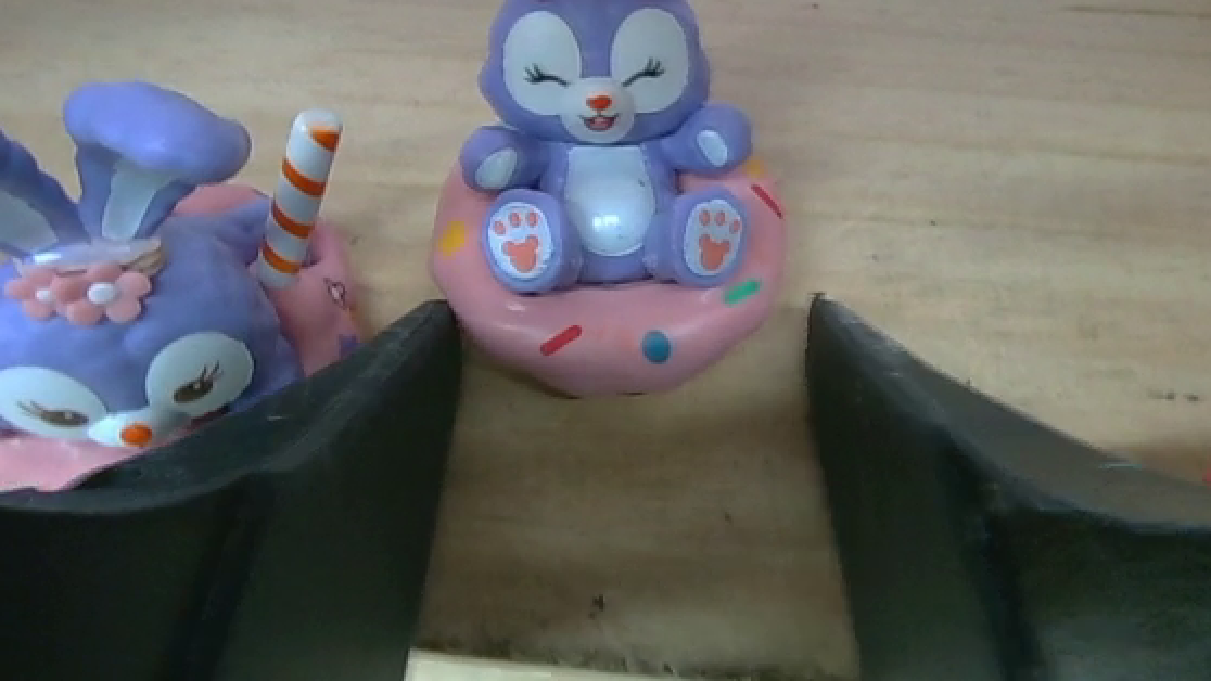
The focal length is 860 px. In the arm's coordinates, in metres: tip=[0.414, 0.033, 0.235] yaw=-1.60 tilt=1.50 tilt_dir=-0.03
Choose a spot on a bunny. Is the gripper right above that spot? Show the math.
Bunny: pixel (122, 324)
Spot straight below the gripper: (630, 319)
Offset right in the image ≈ -0.056 m
Offset up in the image ≈ -0.026 m
Image right, in the arm's axes = (cos(yaw), sin(yaw)) = (cos(-1.60), sin(-1.60)) = (-0.029, -1.000)
Image up, in the arm's axes = (-sin(yaw), cos(yaw)) = (1.000, -0.029)
Move = offset right × image right + offset up × image up = -0.056 × (-0.029, -1.000) + (-0.026) × (1.000, -0.029) = (-0.024, 0.057) m
New position = tip + move = (0.414, 0.033) + (-0.024, 0.057) = (0.390, 0.090) m
Length of the move = √((-0.024)² + 0.057²) = 0.062 m
Lined up (within 0.02 m)? 0.062 ≥ 0.02, so no
